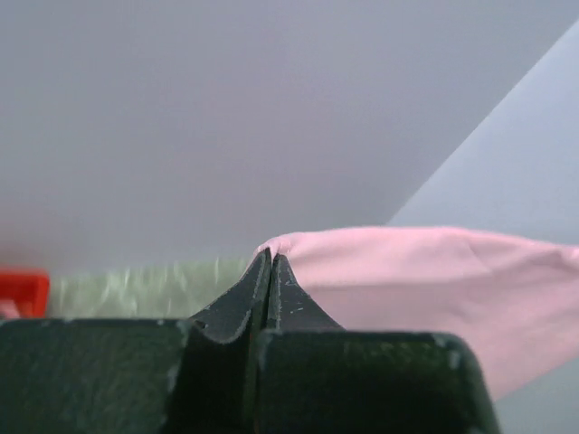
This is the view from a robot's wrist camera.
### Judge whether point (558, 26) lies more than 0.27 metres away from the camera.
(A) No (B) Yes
B

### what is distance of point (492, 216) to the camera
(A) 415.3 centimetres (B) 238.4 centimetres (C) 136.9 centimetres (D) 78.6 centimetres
D

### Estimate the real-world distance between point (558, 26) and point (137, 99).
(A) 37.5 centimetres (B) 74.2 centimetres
B

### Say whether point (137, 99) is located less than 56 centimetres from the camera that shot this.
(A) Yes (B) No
A

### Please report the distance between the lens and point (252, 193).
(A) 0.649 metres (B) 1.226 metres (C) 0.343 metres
A

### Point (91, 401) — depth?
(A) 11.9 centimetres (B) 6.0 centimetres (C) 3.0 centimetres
C

